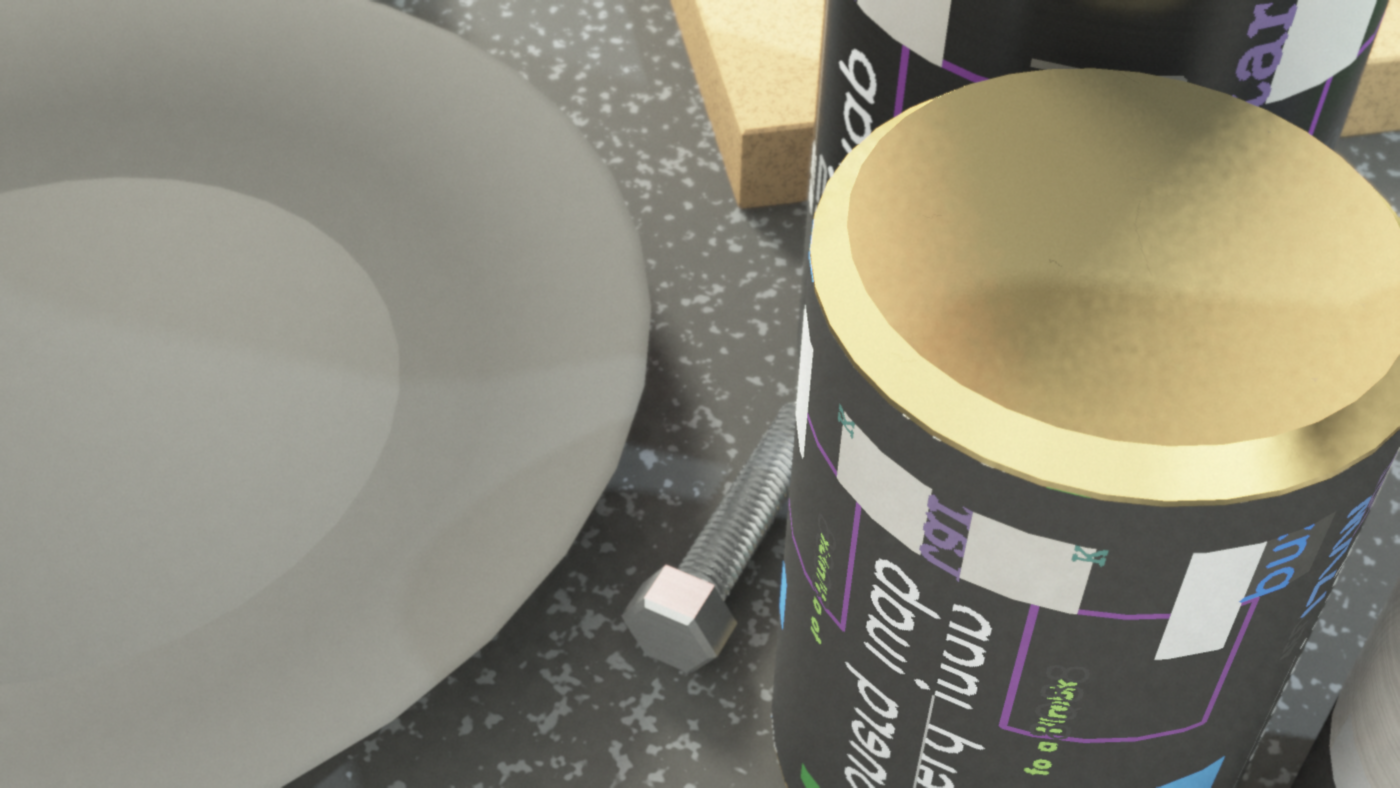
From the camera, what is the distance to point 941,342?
7.39 inches

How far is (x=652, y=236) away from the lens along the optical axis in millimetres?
364

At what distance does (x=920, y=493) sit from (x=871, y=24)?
3.73 inches

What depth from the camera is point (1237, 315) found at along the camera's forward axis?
0.628 feet

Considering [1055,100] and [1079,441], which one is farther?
[1055,100]

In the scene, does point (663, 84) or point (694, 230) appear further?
point (663, 84)

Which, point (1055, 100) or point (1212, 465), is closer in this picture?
point (1212, 465)

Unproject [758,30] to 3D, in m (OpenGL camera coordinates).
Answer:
(0.013, 0.081, -0.379)

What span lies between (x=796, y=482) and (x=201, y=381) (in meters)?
0.149

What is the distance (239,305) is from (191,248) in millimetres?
21

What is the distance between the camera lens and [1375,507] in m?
0.316

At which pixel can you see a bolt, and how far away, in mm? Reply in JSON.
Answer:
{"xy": [696, 593], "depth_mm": 280}

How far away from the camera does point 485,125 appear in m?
0.357

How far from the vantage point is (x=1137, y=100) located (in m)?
0.218

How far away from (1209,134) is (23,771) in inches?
7.67

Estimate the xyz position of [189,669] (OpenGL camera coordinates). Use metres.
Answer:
(-0.084, -0.045, -0.279)

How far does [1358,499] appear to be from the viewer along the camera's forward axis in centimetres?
19.2

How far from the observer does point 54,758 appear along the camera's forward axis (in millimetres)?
261
